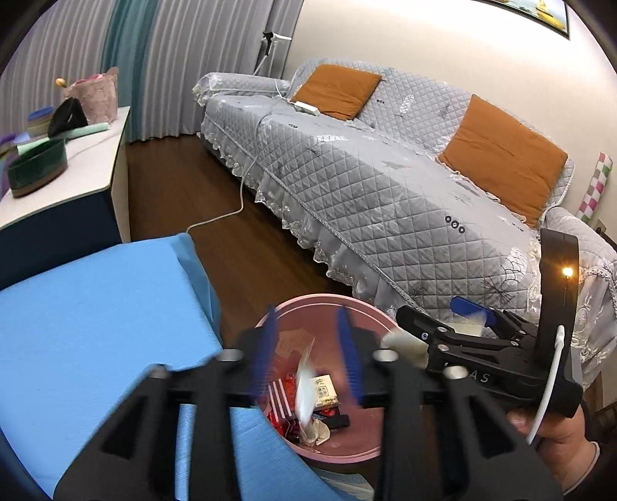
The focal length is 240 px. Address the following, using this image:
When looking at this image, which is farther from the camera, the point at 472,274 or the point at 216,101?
the point at 216,101

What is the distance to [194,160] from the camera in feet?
4.41

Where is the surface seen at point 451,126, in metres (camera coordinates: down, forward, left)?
(-0.583, 0.853, -0.669)

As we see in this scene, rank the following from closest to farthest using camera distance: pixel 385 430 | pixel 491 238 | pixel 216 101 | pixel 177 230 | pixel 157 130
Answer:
1. pixel 385 430
2. pixel 491 238
3. pixel 177 230
4. pixel 216 101
5. pixel 157 130

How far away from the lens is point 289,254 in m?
0.86

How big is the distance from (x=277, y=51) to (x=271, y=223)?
1.86 m

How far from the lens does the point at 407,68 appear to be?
97.8 centimetres

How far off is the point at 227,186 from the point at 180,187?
0.26 meters

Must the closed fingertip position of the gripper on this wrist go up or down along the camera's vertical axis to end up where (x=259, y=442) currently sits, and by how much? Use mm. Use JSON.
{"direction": "down", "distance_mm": 134}

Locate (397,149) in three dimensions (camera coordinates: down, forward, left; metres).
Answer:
(-0.378, 0.782, -0.326)

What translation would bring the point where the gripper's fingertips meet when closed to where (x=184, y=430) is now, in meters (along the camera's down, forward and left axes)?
(0.117, 0.007, 0.105)

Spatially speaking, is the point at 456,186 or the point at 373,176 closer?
the point at 373,176

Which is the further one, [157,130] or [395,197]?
[157,130]

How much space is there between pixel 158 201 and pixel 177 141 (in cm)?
105.8

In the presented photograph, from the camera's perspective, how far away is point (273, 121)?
758mm

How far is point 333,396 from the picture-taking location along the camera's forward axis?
16.58 inches

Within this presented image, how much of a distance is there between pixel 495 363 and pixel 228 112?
129.6 centimetres

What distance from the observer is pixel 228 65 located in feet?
5.05

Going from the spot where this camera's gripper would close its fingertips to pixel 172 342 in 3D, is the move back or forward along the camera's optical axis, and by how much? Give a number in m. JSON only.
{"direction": "forward", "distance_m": 0.077}

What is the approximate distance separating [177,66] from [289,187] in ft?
5.57

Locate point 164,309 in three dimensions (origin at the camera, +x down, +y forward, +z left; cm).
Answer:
(6.8, 23.3, 16.7)

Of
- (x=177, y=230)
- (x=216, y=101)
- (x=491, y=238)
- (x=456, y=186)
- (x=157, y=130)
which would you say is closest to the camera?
(x=491, y=238)

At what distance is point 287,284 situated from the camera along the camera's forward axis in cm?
74.2

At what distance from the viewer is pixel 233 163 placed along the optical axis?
1.06 meters

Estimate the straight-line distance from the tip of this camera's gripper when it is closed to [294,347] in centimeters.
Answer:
29.2

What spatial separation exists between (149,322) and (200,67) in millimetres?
2124

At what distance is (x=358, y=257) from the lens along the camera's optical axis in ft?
2.04
